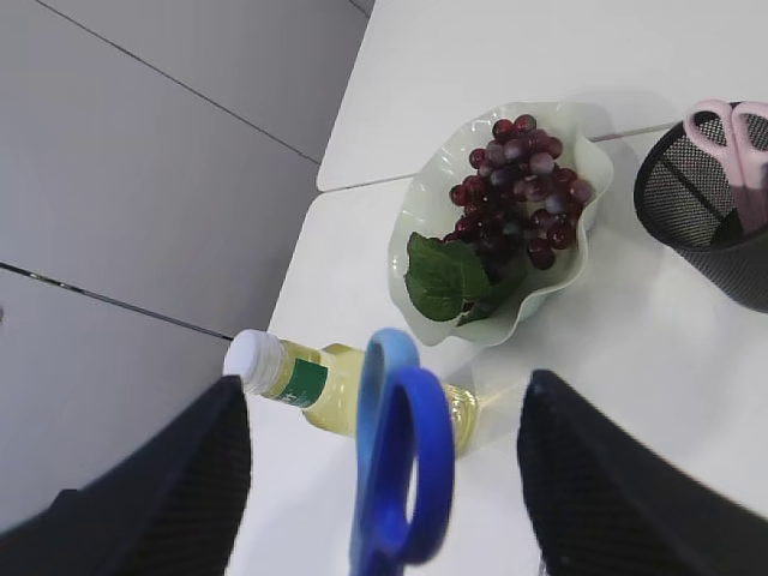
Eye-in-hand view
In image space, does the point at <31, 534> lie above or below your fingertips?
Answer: below
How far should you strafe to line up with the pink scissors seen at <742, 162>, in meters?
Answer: 0.189 meters right
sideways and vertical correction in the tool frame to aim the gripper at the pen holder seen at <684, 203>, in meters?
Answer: 0.187 meters right, then 0.041 meters down
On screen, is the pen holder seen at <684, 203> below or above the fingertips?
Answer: above
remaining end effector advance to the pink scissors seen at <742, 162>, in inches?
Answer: 7.7 inches
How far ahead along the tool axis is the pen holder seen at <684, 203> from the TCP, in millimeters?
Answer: 236 millimeters
